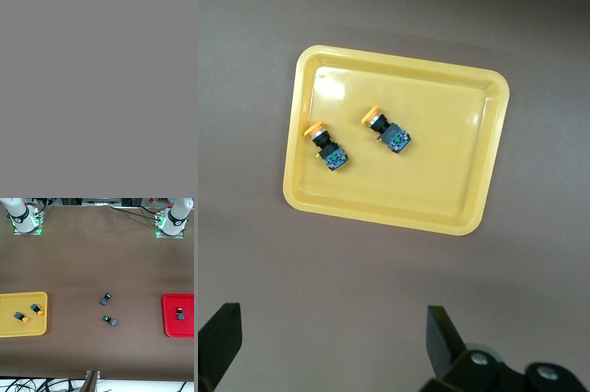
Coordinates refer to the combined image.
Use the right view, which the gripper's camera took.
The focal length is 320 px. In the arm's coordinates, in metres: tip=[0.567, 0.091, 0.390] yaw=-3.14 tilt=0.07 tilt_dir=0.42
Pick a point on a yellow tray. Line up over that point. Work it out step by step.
Yellow tray: at (445, 163)
Where the gripper would land: (364, 198)
Error right in the image ≈ 0.138 m
Error up in the image ≈ 0.060 m
Image right, in the arm's axes = (cos(yaw), sin(yaw)) = (cos(-3.14), sin(-3.14)) = (-1.000, -0.002)
Image up, in the arm's axes = (-sin(yaw), cos(yaw)) = (0.002, -1.000)
Move = error right × image right + error up × image up = 0.138 × (-1.000, -0.002) + 0.060 × (0.002, -1.000) = (-0.138, -0.060) m
Goal = tip + move = (0.567, 0.091) + (-0.138, -0.060) = (0.429, 0.031) m
Length of the move = √((-0.138)² + (-0.060)²) = 0.150 m
Lined up before moving (within 0.02 m)? 0.150 ≥ 0.02, so no
